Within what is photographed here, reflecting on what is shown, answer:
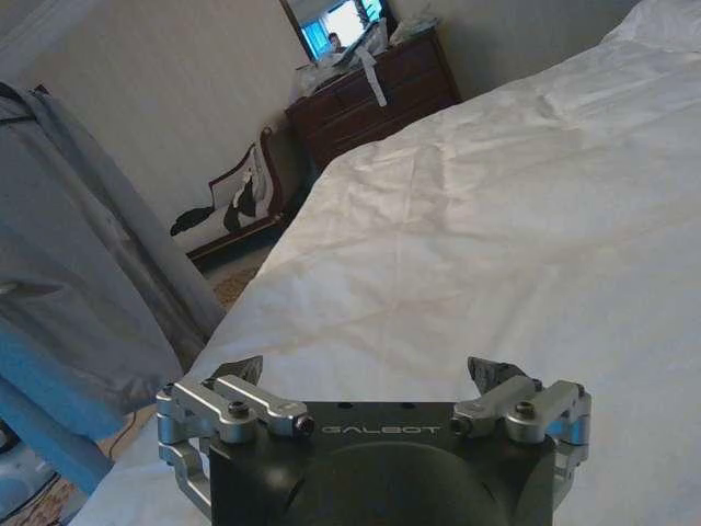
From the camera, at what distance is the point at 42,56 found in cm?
379.5

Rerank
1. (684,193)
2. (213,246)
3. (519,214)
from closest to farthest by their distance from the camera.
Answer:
1. (684,193)
2. (519,214)
3. (213,246)

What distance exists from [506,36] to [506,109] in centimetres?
232.1

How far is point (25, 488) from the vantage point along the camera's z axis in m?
1.901

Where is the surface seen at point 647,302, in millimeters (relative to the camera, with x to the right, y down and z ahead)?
(289, 34, 406)

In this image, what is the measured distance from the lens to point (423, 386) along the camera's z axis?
0.460m

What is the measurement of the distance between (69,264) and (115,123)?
382.7cm

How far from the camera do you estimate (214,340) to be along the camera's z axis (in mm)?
822

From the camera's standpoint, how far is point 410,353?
517 millimetres

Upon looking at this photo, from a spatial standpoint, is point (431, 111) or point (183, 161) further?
point (183, 161)

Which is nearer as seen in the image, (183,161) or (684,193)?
(684,193)

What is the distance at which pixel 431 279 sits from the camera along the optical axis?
631 mm

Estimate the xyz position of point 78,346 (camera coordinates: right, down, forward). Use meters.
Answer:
(-0.476, 0.141, 0.759)

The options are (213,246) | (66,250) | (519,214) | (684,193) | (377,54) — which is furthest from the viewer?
(213,246)

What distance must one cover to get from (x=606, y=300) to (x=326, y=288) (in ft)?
1.465

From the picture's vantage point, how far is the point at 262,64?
3494mm

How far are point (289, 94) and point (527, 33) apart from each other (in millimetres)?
1866

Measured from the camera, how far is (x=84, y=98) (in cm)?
392.4

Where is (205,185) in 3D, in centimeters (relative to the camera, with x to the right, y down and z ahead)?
(-135.4, -79.4, 414.8)

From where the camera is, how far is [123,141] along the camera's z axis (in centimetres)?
407.9

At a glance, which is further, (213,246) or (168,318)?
(213,246)

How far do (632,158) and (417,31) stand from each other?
253.3cm

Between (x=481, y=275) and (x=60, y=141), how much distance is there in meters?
0.816
